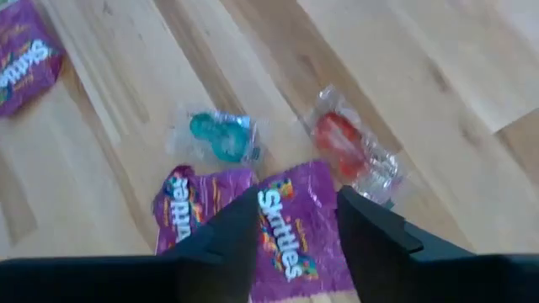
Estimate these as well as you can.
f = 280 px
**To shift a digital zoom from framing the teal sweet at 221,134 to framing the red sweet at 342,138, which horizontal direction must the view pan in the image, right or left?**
Right.

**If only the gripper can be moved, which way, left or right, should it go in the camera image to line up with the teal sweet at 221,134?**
Left.

